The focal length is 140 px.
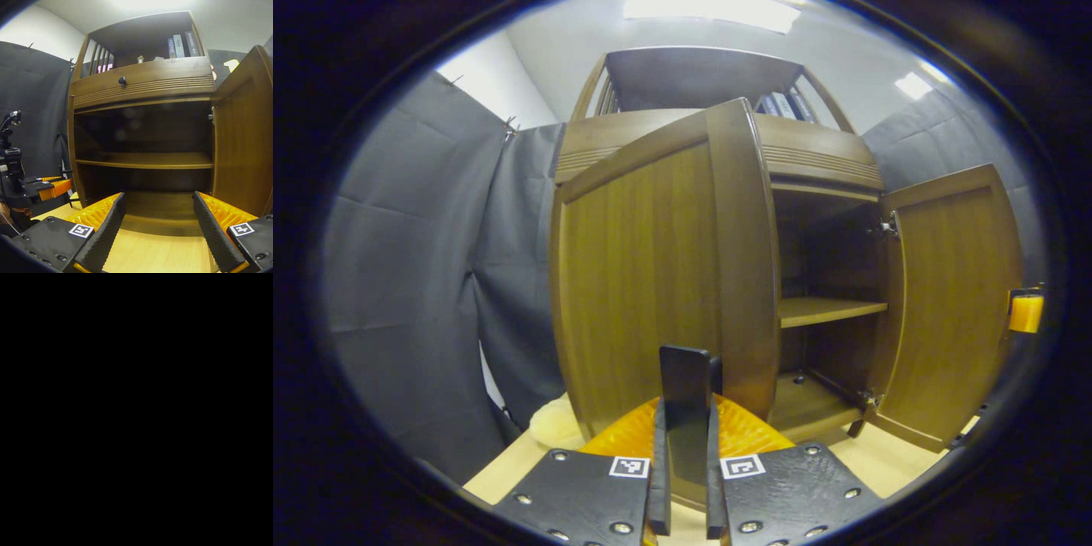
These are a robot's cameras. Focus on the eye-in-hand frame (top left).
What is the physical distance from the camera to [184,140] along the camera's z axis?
727 millimetres

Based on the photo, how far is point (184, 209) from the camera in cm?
53.4

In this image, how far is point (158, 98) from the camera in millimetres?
408

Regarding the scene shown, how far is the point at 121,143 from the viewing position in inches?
33.32

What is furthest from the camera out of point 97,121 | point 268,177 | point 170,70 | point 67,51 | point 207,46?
point 67,51

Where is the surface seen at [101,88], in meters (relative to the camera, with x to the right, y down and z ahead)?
(-0.138, -0.199, 0.485)

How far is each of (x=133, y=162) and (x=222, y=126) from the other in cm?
33.0

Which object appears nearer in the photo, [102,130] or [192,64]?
[192,64]

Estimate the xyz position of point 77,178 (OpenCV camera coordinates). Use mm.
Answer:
(-264, 200, 546)

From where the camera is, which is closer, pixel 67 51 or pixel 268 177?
pixel 268 177

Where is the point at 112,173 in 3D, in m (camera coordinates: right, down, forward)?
(-0.157, 0.264, 0.859)

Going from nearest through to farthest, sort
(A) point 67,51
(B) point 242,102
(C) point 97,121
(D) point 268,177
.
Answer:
(D) point 268,177 → (B) point 242,102 → (C) point 97,121 → (A) point 67,51

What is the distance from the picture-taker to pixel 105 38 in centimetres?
67.2

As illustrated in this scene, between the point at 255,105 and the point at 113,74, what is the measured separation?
1.570 feet

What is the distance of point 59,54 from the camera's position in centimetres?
119.0

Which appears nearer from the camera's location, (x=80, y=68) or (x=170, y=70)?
(x=170, y=70)

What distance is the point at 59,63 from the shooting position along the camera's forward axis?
3.921ft

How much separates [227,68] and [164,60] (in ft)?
2.972

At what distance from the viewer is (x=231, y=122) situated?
0.662 ft

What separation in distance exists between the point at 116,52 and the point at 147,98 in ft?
2.429

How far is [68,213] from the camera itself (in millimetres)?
614

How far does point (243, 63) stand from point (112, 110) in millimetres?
458

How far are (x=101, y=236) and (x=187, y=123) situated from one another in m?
0.732
